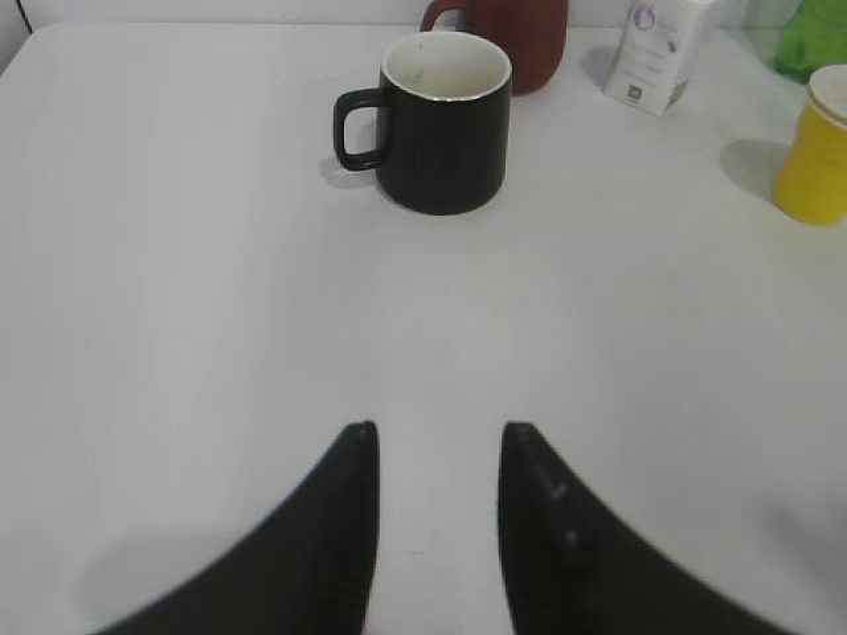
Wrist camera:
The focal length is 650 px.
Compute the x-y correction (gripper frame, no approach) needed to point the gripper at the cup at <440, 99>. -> Right by 5 mm; up by 43 mm.
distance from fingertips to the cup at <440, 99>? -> 292 mm.
